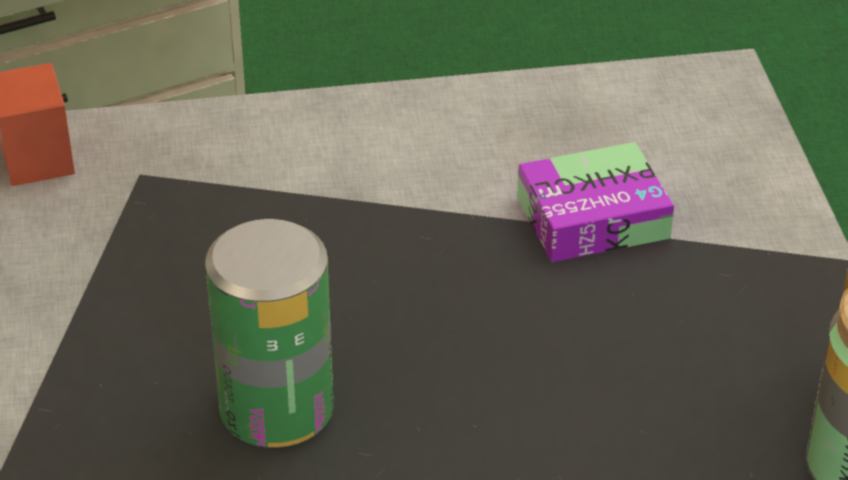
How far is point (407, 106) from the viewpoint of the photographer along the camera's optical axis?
1.359 metres

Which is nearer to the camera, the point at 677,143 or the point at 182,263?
the point at 182,263

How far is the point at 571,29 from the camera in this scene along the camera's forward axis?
274.6cm

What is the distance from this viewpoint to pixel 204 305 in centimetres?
120.4

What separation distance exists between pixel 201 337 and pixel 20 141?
0.649 feet

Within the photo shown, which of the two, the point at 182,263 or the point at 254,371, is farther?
the point at 182,263

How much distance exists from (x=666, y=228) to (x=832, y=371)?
0.231m

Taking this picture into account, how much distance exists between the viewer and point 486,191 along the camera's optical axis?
50.77 inches

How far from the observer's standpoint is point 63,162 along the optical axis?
1292 mm

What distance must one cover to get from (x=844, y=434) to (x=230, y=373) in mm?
335

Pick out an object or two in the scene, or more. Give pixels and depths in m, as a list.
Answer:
- can (271, 332): 1.049 m
- box (594, 201): 1.235 m

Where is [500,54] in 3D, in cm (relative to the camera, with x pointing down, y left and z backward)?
(-25.7, -10.6, -270.1)

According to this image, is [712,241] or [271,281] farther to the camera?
[712,241]

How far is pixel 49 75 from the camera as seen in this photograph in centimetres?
128.6

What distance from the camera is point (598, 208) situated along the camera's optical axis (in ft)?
4.035

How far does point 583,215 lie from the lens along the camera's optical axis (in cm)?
122.5

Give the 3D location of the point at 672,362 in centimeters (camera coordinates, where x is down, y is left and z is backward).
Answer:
(7.3, -14.8, -116.7)

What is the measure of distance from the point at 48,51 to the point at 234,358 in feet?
4.317
